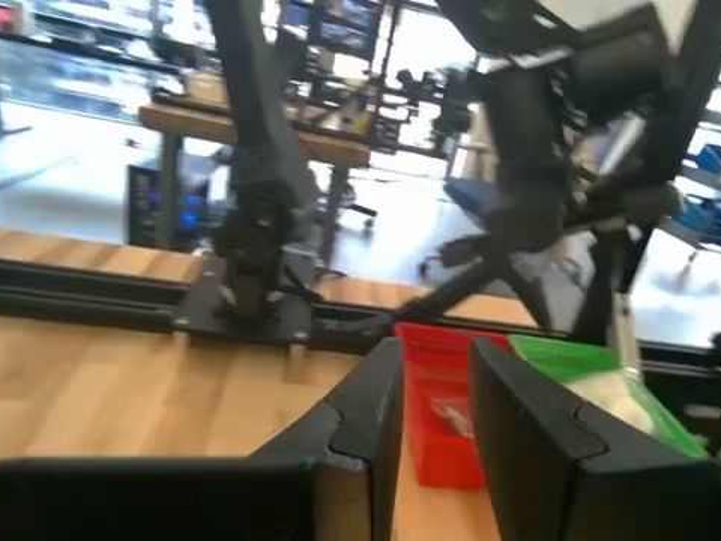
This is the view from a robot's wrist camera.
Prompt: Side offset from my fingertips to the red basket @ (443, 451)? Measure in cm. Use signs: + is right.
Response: 2.1

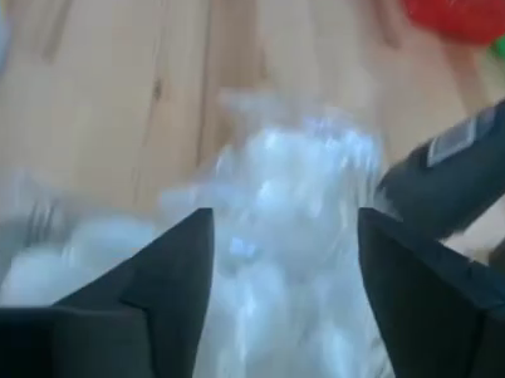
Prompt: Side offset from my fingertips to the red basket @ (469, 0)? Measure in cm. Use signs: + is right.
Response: 17.3

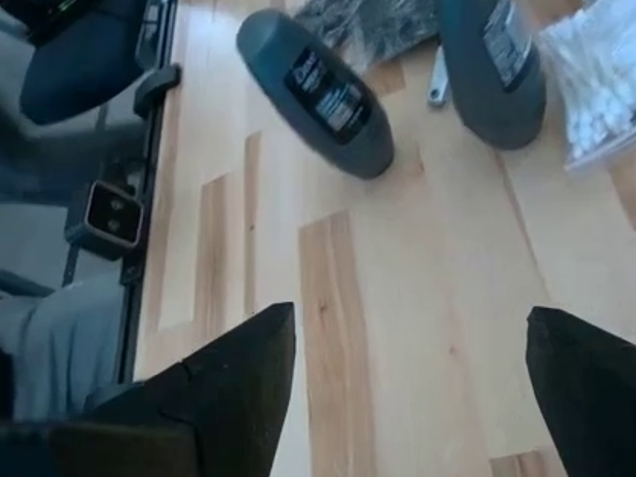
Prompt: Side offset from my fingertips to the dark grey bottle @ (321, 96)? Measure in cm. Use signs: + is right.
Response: -3.3

